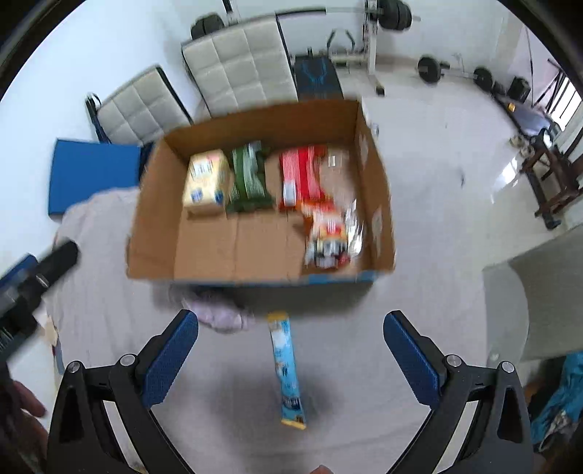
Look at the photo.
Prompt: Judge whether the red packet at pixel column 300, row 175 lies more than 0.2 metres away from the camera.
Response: Yes.

